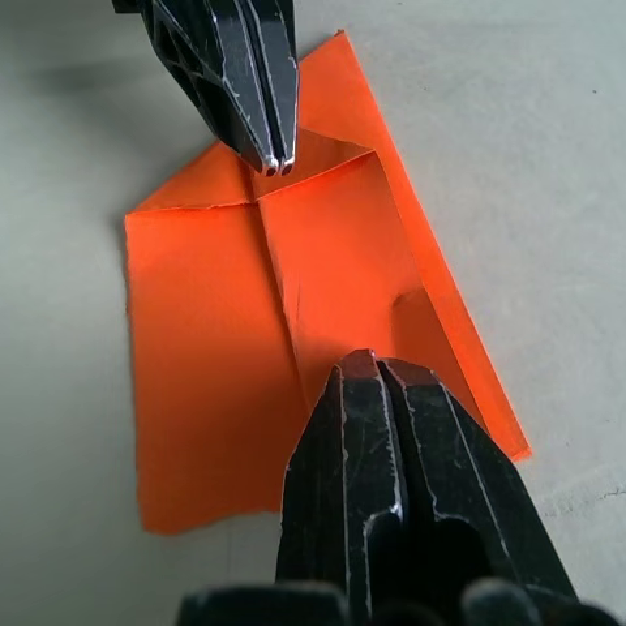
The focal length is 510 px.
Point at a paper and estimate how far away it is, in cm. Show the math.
Pixel: (264, 277)
Edges: (135, 376), (435, 243)
Apparent size = √((435 − 135)² + (376 − 243)²) = 328 px
Physical size ≈ 7.3 cm
Distance from the camera = focal length × physical size ÷ apparent size = 510 × 7.3 ÷ 328 = 11.4 cm
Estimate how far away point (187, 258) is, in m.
0.119
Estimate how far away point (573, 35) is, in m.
0.175
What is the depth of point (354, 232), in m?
0.125
